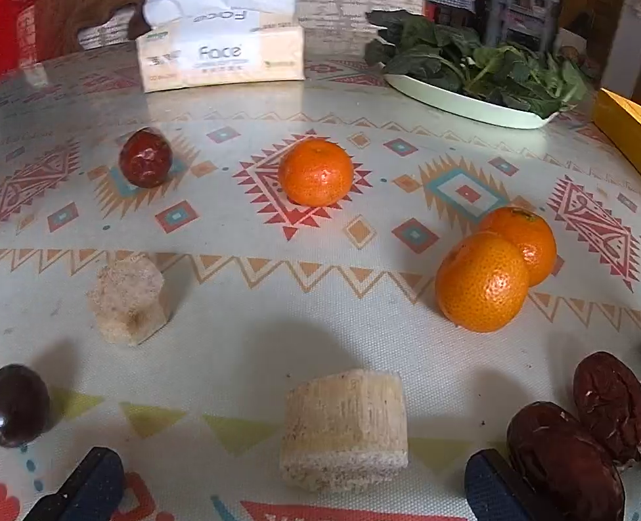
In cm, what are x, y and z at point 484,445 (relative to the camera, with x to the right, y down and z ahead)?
(5.5, 5.8, 11.4)

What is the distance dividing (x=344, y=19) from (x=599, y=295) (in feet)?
2.53

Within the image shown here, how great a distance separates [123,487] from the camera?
9.6cm

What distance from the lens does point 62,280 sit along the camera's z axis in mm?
157

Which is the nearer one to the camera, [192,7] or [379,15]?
[192,7]

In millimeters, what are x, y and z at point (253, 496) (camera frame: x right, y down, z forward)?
(-19, 66, 99)

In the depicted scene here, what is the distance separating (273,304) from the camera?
0.15 m

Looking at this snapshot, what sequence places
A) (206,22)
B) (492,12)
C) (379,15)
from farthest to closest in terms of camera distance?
(492,12) > (379,15) > (206,22)

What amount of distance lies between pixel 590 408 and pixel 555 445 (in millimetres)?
29

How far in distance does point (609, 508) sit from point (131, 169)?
0.24 meters

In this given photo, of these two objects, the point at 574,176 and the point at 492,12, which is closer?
the point at 574,176

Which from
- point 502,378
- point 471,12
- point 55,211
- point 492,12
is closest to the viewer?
point 502,378

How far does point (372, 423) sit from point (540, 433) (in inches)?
2.08

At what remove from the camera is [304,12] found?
720 millimetres

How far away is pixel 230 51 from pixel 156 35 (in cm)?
6.6

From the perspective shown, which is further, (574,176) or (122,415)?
(574,176)

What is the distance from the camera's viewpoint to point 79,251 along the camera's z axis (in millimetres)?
170

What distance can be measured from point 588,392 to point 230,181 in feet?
0.63

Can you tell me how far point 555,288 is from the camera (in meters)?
0.17

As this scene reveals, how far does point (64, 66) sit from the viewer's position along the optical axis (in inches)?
18.78

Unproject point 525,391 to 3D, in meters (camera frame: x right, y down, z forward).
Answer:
(0.076, 0.045, 0.129)

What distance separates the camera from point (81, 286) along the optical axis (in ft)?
0.51

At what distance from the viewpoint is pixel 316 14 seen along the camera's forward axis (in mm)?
725
